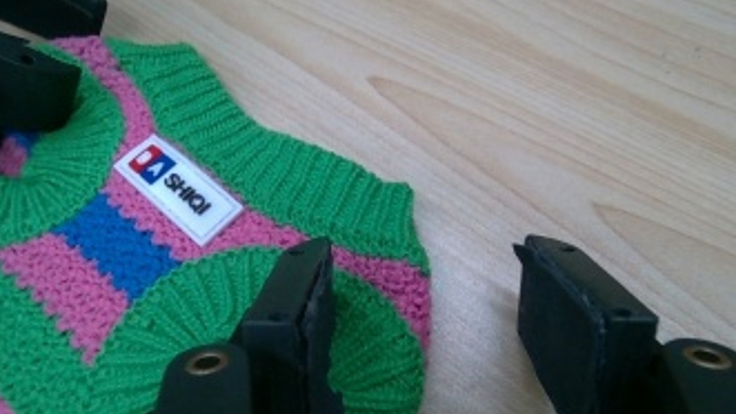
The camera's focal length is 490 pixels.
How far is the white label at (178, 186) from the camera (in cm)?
11.8
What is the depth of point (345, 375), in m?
0.087
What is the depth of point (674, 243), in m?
0.118
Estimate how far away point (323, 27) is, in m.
0.164
